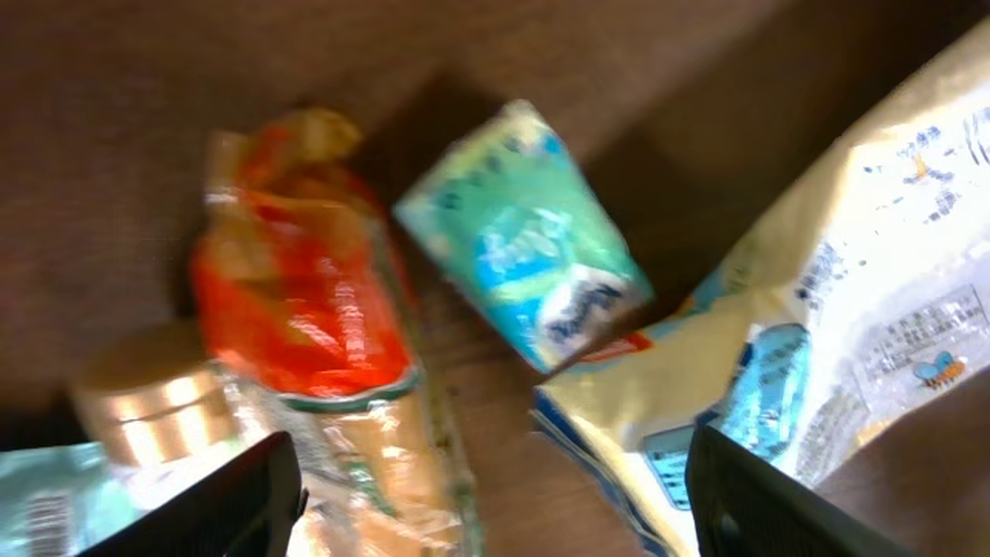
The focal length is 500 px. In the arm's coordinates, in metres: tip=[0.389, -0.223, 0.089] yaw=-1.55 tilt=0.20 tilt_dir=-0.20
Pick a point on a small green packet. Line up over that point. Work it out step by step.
Small green packet: pixel (518, 254)
Where the gripper would land: (484, 328)
Error right in the image ≈ 0.010 m
Error up in the image ≈ 0.026 m
Image right, in the arm's axes = (cos(yaw), sin(yaw)) = (cos(-1.55), sin(-1.55)) = (0.021, -1.000)
Image up, in the arm's axes = (-sin(yaw), cos(yaw)) = (1.000, 0.021)
Move = error right × image right + error up × image up = 0.010 × (0.021, -1.000) + 0.026 × (1.000, 0.021) = (0.026, -0.009) m
Target = tip + move = (0.389, -0.223) + (0.026, -0.009) = (0.415, -0.232) m
Distance to move = √(0.026² + (-0.009)²) = 0.028 m
Lined up already (within 0.02 m)? 0.028 ≥ 0.02, so no
